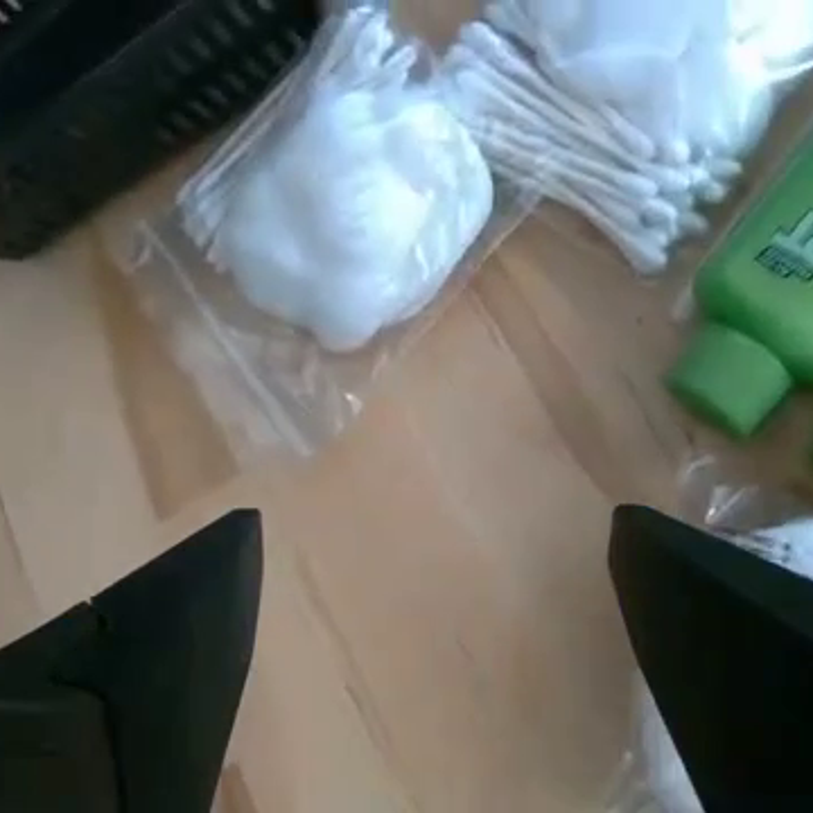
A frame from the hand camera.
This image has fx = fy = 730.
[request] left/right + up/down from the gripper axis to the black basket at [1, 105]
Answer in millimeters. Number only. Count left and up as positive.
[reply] [149, 66]
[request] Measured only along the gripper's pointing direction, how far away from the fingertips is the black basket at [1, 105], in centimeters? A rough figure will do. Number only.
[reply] 19
